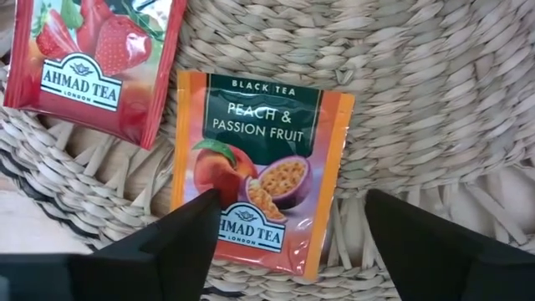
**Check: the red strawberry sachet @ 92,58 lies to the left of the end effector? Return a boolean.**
True

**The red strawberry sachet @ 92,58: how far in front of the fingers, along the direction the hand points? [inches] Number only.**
0.4

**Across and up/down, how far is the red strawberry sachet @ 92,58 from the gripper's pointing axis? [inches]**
3.0 left and 2.1 up

